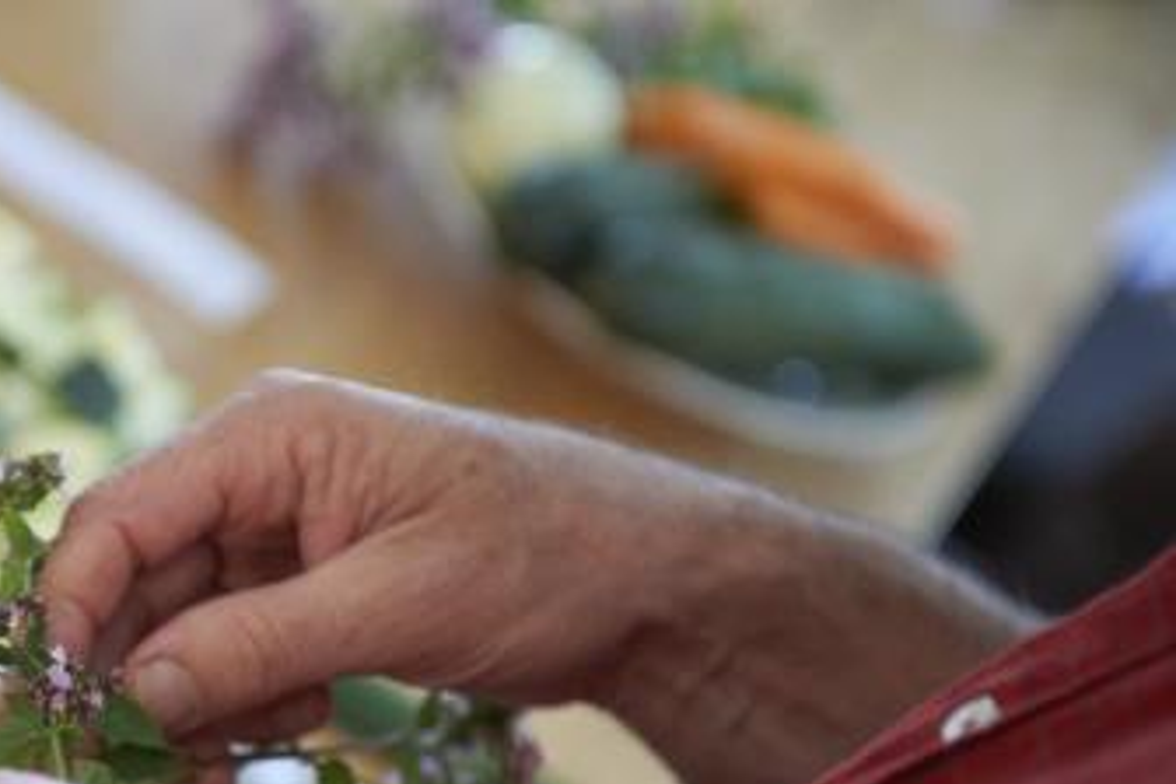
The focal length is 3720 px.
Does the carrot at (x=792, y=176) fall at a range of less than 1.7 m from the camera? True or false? true
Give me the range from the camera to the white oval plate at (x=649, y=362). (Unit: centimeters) around 132.2 cm
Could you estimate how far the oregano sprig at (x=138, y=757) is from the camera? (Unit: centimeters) around 77.3 cm
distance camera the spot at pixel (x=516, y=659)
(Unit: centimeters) around 82.3 cm
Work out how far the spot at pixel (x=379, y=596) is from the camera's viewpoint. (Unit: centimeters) around 78.9 cm
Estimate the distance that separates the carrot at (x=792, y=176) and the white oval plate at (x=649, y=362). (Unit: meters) around 0.095 m
